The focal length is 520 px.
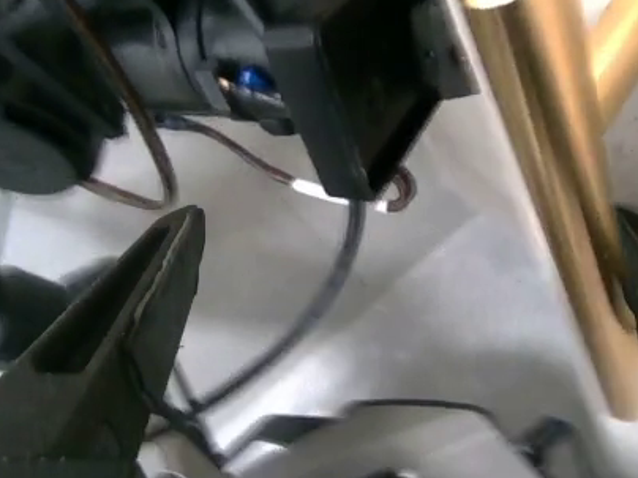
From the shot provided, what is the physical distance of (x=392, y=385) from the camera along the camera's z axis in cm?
81.1

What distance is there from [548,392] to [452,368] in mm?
143

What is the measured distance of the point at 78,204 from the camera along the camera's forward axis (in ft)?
1.979

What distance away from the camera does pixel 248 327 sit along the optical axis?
2.657 ft

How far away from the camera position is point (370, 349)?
0.866 m

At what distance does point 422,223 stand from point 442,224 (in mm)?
45

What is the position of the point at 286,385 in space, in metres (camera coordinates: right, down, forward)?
(-0.054, 0.255, 0.913)

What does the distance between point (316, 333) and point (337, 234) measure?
200 millimetres

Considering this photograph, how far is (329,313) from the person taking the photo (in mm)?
867

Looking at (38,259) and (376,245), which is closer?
(38,259)

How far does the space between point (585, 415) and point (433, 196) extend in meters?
0.379

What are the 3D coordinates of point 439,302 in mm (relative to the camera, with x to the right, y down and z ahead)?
(200, 104, 842)

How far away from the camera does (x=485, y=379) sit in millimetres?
737

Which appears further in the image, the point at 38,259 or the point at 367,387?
the point at 367,387

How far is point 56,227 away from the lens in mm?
609

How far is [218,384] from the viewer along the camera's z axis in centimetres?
85.0

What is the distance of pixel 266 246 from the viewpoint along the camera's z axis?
0.736 metres

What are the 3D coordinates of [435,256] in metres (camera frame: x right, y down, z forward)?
(0.202, 0.030, 0.886)

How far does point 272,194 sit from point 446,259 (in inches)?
13.60

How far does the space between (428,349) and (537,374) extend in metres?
0.171
